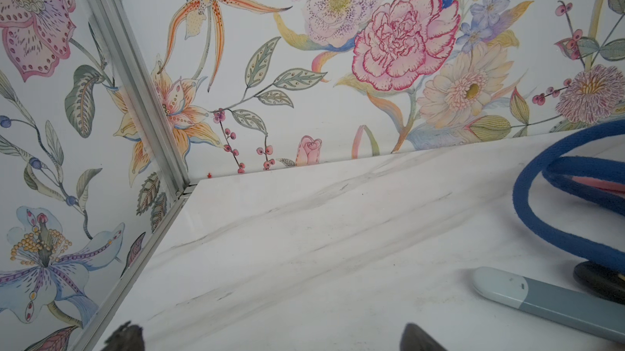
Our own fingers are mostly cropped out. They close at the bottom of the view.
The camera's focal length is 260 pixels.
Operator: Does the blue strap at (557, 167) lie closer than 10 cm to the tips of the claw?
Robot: Nope.
